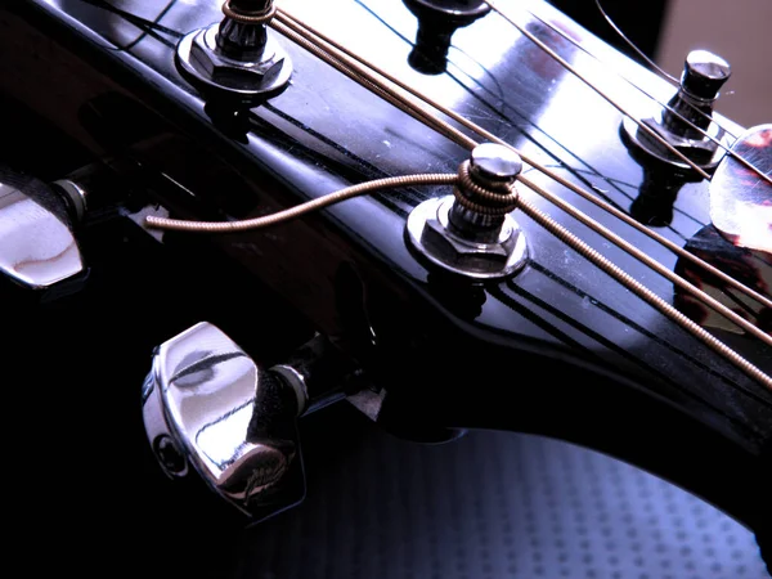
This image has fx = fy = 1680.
Say which is nearer to the lens: the chrome tuning peg at x=236, y=417 or point x=52, y=449. Reply in plain English.
Should be the chrome tuning peg at x=236, y=417.
How much distance separates the camera from the guitar tuner screw at x=474, y=219 in cm? Reply in plain English.
The guitar tuner screw at x=474, y=219 sits about 19.1 cm away.
How far is the chrome tuning peg at x=236, y=417 located from point x=462, y=234 in cm? Reply in plain English.
Approximately 3.3 cm.
